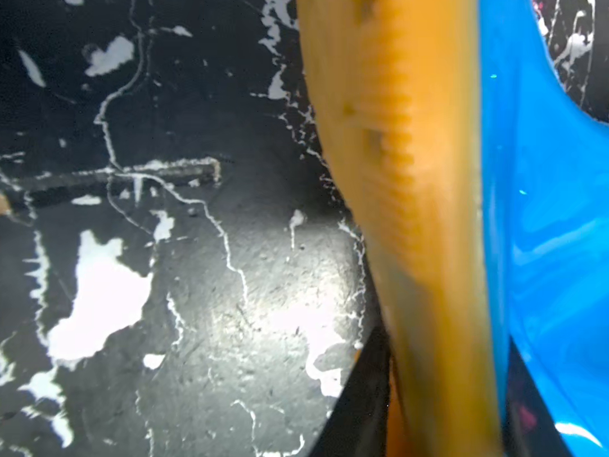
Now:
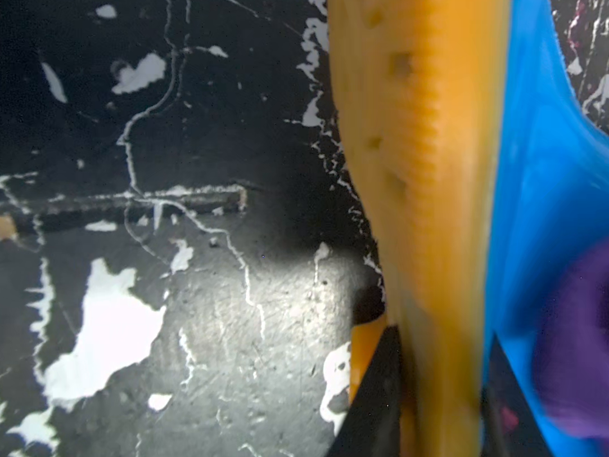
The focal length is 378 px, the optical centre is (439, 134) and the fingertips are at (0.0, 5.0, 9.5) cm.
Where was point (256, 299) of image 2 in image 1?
[237, 265]
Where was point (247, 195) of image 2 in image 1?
[221, 166]
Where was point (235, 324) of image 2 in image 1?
[219, 288]
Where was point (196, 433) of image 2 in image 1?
[190, 390]
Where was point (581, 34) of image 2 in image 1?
out of view
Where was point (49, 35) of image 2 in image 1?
[22, 24]
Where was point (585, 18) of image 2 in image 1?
out of view
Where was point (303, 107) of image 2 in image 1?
[268, 81]
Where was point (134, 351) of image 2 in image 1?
[126, 314]
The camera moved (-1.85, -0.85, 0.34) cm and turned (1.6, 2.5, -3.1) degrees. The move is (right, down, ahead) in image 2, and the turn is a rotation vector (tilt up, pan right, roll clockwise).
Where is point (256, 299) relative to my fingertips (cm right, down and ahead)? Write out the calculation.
Same point in image 1: (237, 265)
Lens distortion: small
Without the rotation = (237, 265) rotated by (-1.6, -2.5, 3.1) degrees = (206, 268)
Shift in x = 206 - 256 = -50 px
Pixels from centre = 206 - 439 = -233 px
Depth = (focal length × move right - pixels from centre × move ahead) / shift = (378 × (-1.85) - (-233) × 0.34) / (-50) = (-699.3 - (-79.22)) / (-50) = -620.08 / (-50) = 12.4 cm
Right of the camera ≈ -6.0 cm
Down from the camera ≈ 5.1 cm
Offset = (right, down, depth) - fingertips = (-6.0, 5.1, 12.4) - (0.0, 5.0, 9.5) = (-6.0, 0.1, 2.9) cm
If I closed now, would that point be between the fingertips? no
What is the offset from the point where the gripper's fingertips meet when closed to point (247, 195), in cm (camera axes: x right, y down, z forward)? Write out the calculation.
Same point in image 1: (221, 166)
Lens distortion: small
Without the rotation = (221, 166) rotated by (-1.6, -2.5, 3.1) degrees = (196, 165)
Shift in x = 196 - 247 = -51 px
Pixels from centre = 196 - 439 = -243 px
Depth = (focal length × move right - pixels from centre × move ahead) / shift = (378 × (-1.85) - (-243) × 0.34) / (-51) = (-699.3 - (-82.62)) / (-51) = -616.68 / (-51) = 12.1 cm
Right of the camera ≈ -6.1 cm
Down from the camera ≈ 1.8 cm
Offset = (right, down, depth) - fingertips = (-6.1, 1.8, 12.1) - (0.0, 5.0, 9.5) = (-6.1, -3.2, 2.6) cm
If I closed now, would that point be between the fingertips? no
